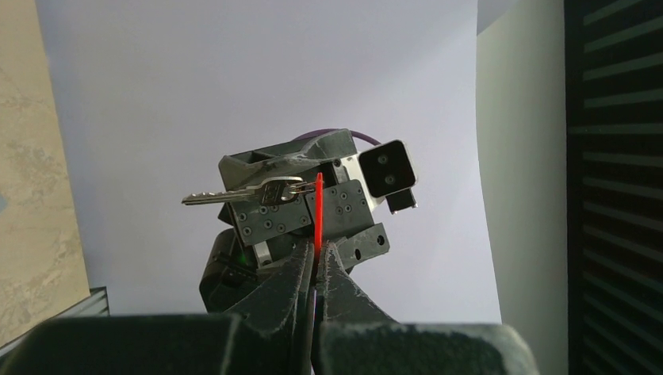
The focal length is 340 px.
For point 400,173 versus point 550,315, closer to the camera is point 400,173.
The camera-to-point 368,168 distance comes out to 29.3 cm.
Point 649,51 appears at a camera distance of 162.1 cm.
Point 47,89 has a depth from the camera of 70.5 cm.
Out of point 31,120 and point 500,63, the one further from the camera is point 500,63.
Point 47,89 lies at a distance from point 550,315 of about 283.3 cm.
